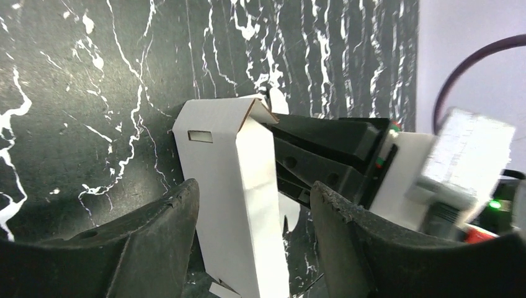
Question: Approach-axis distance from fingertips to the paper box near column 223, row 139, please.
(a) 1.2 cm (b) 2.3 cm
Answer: (b) 2.3 cm

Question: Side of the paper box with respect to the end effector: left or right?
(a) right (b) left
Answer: (b) left

